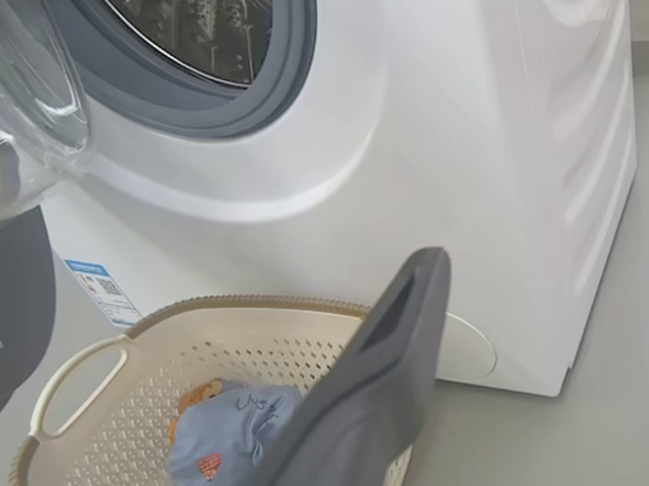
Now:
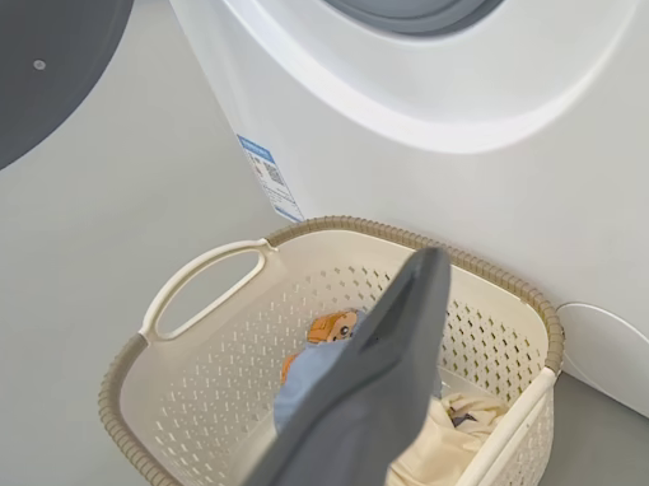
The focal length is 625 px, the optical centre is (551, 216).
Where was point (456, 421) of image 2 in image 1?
hidden
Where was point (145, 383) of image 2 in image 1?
[47, 472]
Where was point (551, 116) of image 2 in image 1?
[348, 174]
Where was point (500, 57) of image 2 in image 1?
[301, 141]
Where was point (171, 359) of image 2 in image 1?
[63, 451]
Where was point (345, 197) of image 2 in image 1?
[186, 286]
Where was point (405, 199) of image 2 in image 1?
[243, 270]
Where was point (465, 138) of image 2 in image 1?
[285, 206]
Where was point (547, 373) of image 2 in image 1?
hidden
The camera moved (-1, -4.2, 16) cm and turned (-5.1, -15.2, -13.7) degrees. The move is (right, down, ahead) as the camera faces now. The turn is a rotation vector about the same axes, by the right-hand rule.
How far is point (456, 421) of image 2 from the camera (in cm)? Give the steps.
In image 1: hidden, so can't triangulate
Depth by eye: about 42.3 cm
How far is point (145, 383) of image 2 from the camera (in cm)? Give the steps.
In image 1: (47, 472)
Lens distortion: too large to triangulate
Depth by eye: about 44.5 cm
